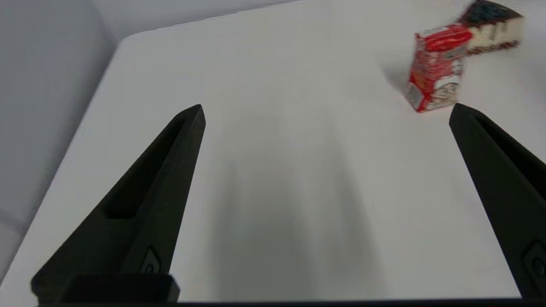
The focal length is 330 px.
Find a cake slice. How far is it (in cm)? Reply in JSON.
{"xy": [492, 22], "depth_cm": 38.3}
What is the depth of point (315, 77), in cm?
42.4
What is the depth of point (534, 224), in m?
0.078
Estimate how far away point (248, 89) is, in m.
0.425
